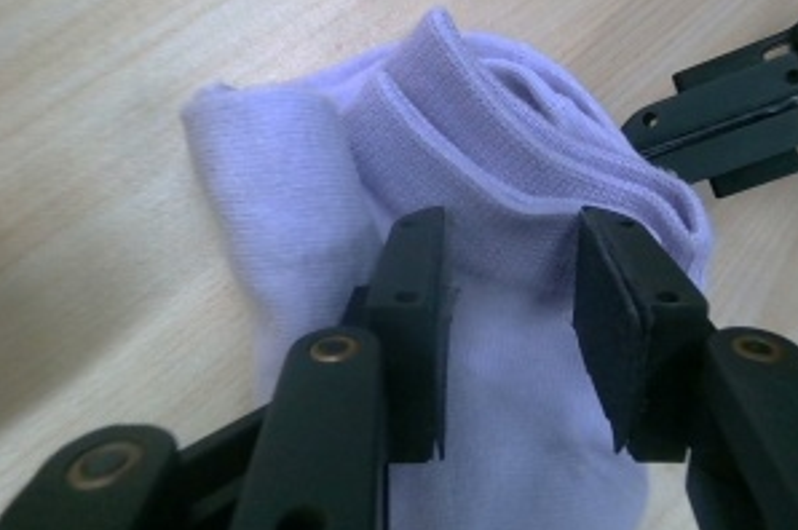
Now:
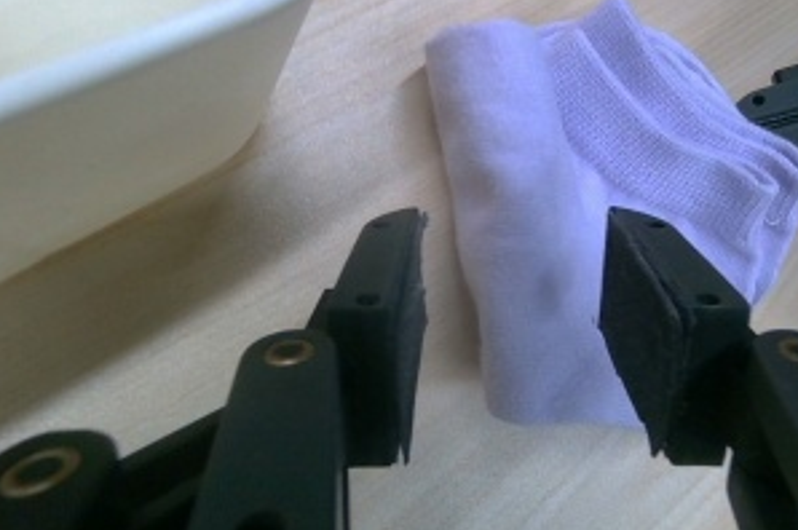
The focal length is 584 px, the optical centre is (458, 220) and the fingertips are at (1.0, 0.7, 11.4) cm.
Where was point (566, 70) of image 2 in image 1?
[371, 131]
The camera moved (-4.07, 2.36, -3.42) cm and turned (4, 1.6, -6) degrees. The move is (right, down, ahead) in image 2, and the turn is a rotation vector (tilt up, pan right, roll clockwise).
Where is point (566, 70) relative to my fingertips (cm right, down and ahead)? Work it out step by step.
Match in image 1: (371, 131)
Lens distortion: small
Without the rotation = (371, 131) rotated by (-4, -1.6, 6) degrees = (363, 163)
Disparity in x = 363 − 566 = -203 px
Pixels from centre = 363 − 458 = -95 px
Depth = (focal length × move right − pixels from centre × move ahead) ÷ disparity = (584 × (-4.07) − (-95) × (-3.42)) ÷ (-203) = (-2376.88 − 324.9) ÷ (-203) = -2701.78 ÷ (-203) = 13.3 cm
Right of the camera = (x − centre x) × depth ÷ focal length = (566 − 458) × 13.3 ÷ 584 = 2.5 cm
Down from the camera = (y − centre y) × depth ÷ focal length = (70 − 220) × 13.3 ÷ 584 = -3.4 cm
Offset = (right, down, depth) − fingertips = (2.5, -3.4, 13.3) − (1.0, 0.7, 11.4) = (1.5, -4.1, 1.9) cm
Would the fingertips close on that exact spot? no
